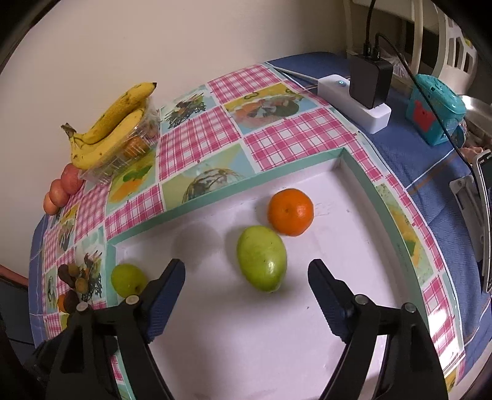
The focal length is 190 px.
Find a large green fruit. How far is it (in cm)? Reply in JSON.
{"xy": [262, 258], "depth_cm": 13.0}
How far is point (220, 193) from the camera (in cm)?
17.7
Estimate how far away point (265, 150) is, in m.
0.209
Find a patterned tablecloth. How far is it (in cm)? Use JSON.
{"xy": [197, 123], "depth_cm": 28.2}
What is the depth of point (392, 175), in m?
0.161
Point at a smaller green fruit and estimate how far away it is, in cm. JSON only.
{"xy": [128, 278], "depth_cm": 15.5}
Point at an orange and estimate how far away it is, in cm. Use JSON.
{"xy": [291, 211], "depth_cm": 14.2}
